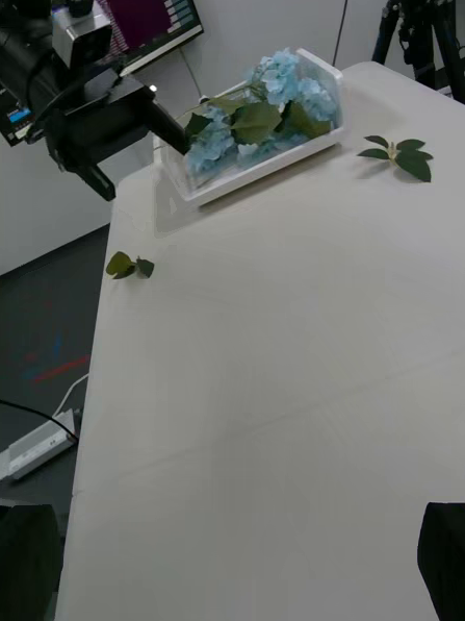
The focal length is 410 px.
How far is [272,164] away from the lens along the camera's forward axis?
0.762m

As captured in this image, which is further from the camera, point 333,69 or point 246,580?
point 333,69

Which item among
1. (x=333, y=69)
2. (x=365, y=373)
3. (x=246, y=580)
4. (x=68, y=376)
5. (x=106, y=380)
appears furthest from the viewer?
(x=68, y=376)

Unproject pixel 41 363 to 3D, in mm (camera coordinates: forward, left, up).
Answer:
(2049, 967, -266)

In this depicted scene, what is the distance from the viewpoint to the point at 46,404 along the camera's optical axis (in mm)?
1818

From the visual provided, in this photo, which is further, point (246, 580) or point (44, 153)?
point (44, 153)

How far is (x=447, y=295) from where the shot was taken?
460mm

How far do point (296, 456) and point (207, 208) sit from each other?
551mm

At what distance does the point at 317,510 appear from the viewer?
36.0cm

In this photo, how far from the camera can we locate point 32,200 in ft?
8.449

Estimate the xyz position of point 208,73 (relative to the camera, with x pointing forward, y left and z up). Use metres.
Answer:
(2.246, 0.132, 1.305)

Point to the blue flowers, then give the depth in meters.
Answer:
(258, 120), 0.788 meters

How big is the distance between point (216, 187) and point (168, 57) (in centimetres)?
179.0

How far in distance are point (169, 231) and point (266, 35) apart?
75.85 inches

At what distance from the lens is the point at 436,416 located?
0.375 meters

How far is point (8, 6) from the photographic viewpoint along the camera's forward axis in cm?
39.1

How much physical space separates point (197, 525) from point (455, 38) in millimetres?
1291

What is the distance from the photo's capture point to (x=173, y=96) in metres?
2.283
